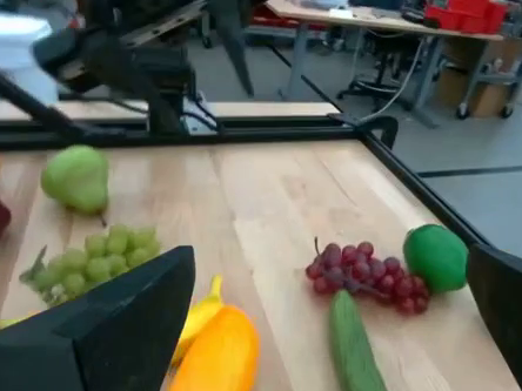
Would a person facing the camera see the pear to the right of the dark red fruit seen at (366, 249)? yes
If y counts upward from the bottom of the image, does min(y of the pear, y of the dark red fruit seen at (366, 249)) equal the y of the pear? no
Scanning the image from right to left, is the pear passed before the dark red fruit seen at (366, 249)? no
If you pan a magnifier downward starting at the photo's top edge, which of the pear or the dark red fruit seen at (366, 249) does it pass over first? the pear
